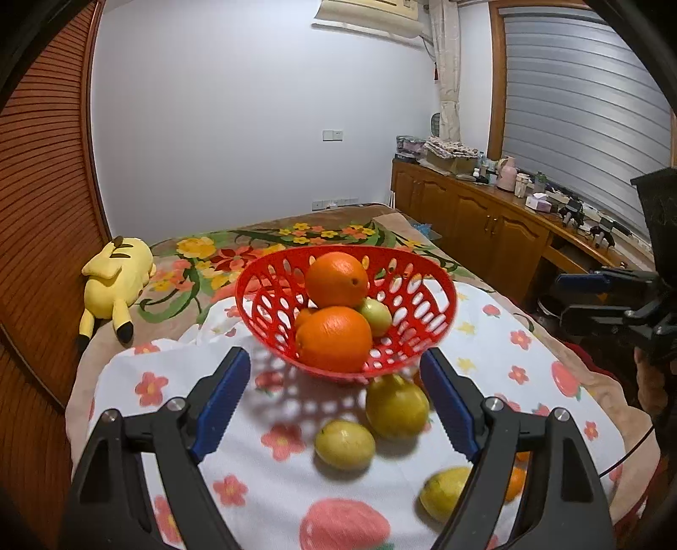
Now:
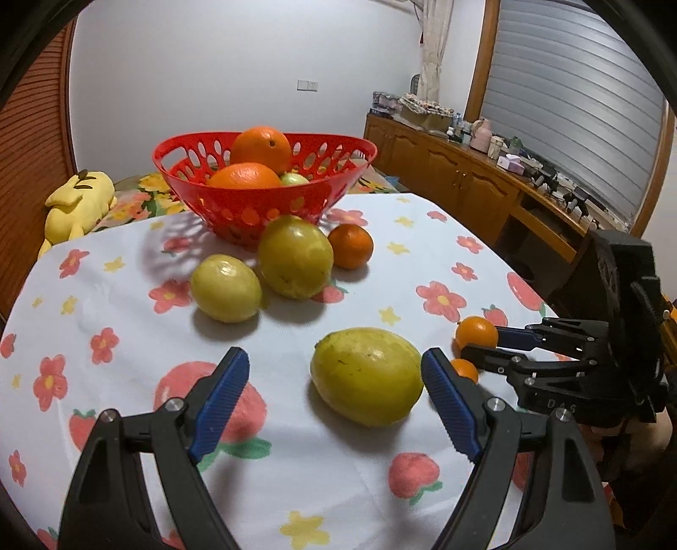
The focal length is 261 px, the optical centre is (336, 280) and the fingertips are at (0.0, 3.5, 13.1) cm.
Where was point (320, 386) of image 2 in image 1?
[430, 510]
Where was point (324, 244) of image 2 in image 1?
[425, 404]
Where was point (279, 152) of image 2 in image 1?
[362, 290]
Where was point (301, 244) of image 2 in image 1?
[409, 410]
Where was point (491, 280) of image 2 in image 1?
[539, 377]
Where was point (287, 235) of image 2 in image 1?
[396, 403]
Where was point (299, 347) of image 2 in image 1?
[405, 477]
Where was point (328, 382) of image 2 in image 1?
[438, 511]
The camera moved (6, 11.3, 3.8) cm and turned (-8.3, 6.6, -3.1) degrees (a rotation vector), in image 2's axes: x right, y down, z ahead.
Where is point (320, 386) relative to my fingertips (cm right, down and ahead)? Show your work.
Match in image 1: (430, 510)
Lens distortion: too large to triangulate
Estimated depth: about 13.7 cm
Right of the camera: about -0.9 cm
Down from the camera: about 5.9 cm
From the fingertips = (right, down, depth) - fingertips = (-0.9, 5.9, 13.7) - (0.0, 3.5, 13.1) = (-0.9, 2.4, 0.6) cm
Between the fingers? no
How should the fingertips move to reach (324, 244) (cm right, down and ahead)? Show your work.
Match in image 1: (425, 404)
Lens distortion: too large to triangulate
Estimated depth: about 19.4 cm
Right of the camera = (x - centre x) * depth / focal length = (324 - 336) * 19.4 / 261 = -0.9 cm
Down from the camera = (y - centre y) * depth / focal length = (244 - 280) * 19.4 / 261 = -2.7 cm
From the fingertips = (right, down, depth) - fingertips = (-0.9, -2.7, 19.4) - (0.0, 3.5, 13.1) = (-0.9, -6.2, 6.3) cm
Between the fingers? no
